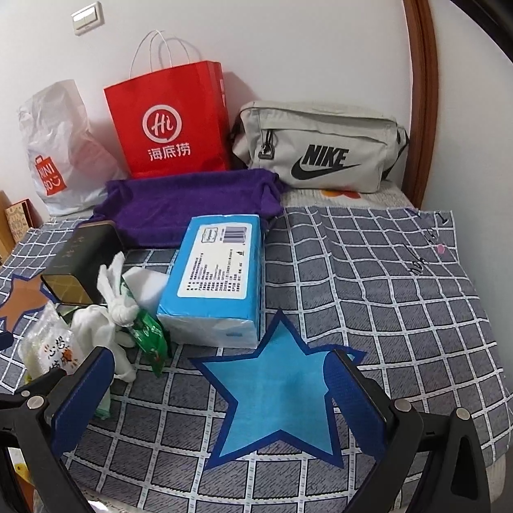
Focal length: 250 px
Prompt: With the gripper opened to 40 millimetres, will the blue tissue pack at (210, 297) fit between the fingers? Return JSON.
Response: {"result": false}

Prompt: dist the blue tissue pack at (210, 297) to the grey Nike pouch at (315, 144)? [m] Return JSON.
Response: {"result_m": 0.373}

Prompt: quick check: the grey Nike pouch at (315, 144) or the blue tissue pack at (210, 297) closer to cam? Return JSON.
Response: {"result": "blue tissue pack"}

